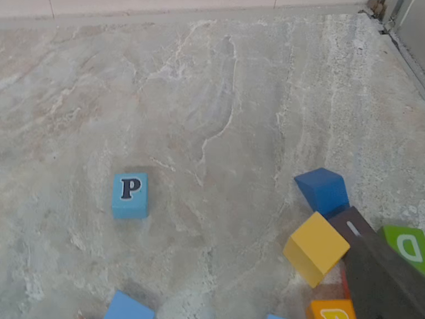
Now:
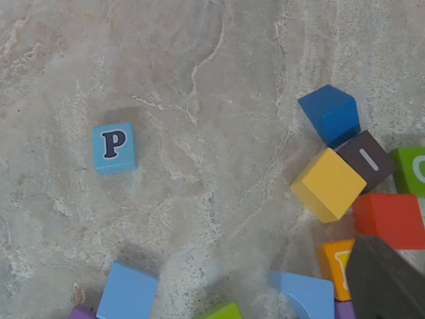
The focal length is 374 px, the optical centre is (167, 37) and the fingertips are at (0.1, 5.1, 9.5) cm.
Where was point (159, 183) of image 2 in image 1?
[165, 233]
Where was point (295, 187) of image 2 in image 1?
[288, 249]
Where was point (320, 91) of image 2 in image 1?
[314, 172]
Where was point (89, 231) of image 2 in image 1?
[98, 266]
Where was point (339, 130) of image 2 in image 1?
[329, 205]
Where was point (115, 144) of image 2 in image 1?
[131, 188]
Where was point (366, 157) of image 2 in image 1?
[352, 227]
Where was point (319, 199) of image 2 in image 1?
[309, 258]
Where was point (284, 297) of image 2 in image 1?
out of view
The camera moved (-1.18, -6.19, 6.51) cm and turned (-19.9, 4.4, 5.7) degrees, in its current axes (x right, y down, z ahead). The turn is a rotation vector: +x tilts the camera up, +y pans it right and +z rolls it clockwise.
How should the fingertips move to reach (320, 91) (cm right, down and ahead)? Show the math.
Same point in image 1: (314, 172)
Lens distortion: small, but non-square pixels can throw off triangulation
Depth ≈ 29.5 cm
Right of the camera ≈ 12.1 cm
Down from the camera ≈ 4.0 cm
Offset = (right, down, depth) - fingertips = (12.1, 4.0, 29.5) - (0.1, 5.1, 9.5) = (12.0, -1.1, 20.0) cm
Between the fingers? no
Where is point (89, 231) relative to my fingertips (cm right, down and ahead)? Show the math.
Same point in image 1: (98, 266)
Lens distortion: small
Without the rotation = (98, 266) rotated by (19.9, -4.4, -5.7) degrees = (93, 122)
Shift in y = 122 - 231 = -109 px
Pixels from centre = 122 - 37 = 85 px
Depth = (focal length · move down - pixels from centre · move ahead) / shift = (374 · (-6.19) - 85 · 6.51) / (-109) = (-2315.06 - 553.35) / (-109) = -2868.41 / (-109) = 26.3 cm
Right of the camera ≈ -5.4 cm
Down from the camera ≈ 12.7 cm
Offset = (right, down, depth) - fingertips = (-5.4, 12.7, 26.3) - (0.1, 5.1, 9.5) = (-5.5, 7.6, 16.8) cm
Between the fingers? no
